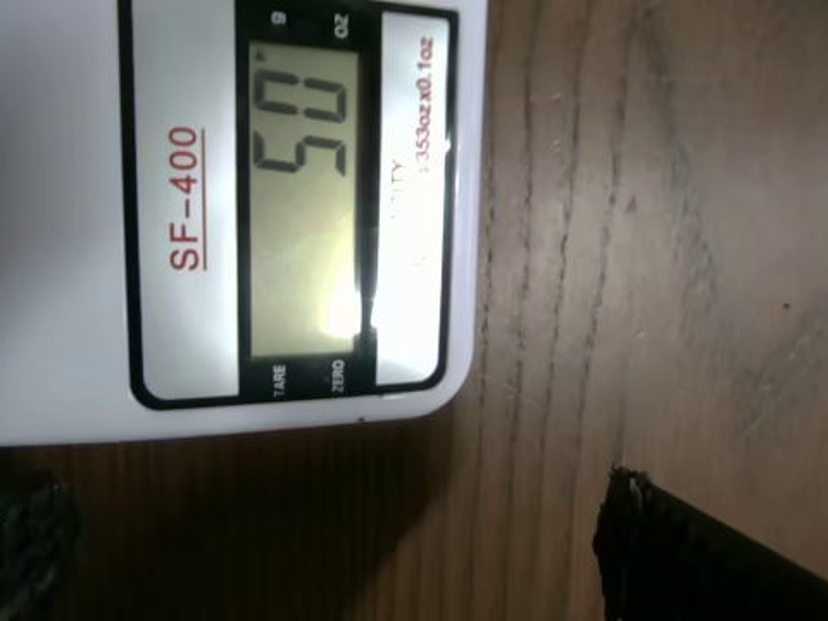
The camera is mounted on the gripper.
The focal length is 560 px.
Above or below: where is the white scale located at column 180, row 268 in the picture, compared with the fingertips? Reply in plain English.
In the picture, the white scale located at column 180, row 268 is above the fingertips.

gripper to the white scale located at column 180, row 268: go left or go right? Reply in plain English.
Confirmed: left.

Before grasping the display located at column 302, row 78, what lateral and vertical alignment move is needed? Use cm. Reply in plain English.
0.6 cm left and 6.6 cm up should do it.

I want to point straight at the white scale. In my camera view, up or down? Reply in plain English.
That's a move up.

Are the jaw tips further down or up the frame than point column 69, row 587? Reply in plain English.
The jaw tips are further up in the frame.

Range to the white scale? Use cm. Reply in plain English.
That's 9.0 cm.

